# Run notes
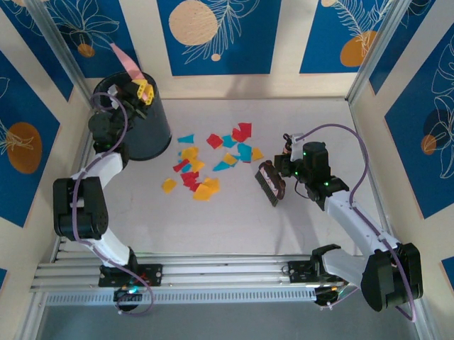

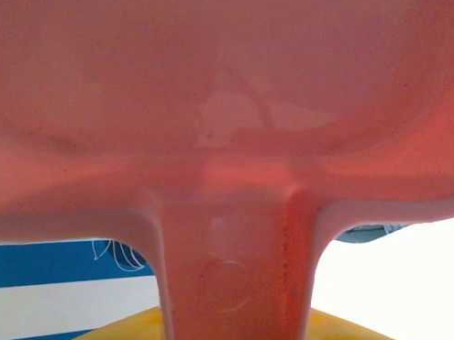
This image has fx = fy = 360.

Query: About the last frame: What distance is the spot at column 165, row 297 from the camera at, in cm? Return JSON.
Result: {"answer_cm": 6.2}
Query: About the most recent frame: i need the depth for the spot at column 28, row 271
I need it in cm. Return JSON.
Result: {"answer_cm": 80.3}
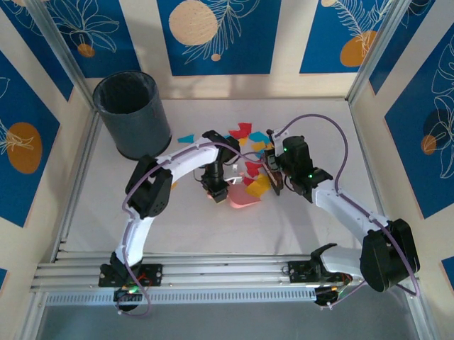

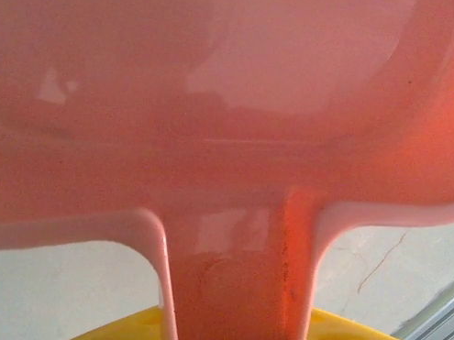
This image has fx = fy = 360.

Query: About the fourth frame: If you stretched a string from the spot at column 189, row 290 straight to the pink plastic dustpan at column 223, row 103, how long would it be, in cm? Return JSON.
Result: {"answer_cm": 4.8}
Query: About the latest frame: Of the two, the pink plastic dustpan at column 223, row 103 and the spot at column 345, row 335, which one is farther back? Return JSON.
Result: {"answer": "pink plastic dustpan at column 223, row 103"}
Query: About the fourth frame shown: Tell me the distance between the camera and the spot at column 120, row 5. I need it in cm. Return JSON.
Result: {"answer_cm": 8.1}
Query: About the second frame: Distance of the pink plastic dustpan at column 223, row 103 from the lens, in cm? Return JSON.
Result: {"answer_cm": 8.4}
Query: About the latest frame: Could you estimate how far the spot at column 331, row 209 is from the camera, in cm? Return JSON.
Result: {"answer_cm": 6.0}
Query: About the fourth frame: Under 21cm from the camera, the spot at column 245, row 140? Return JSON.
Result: {"answer": true}
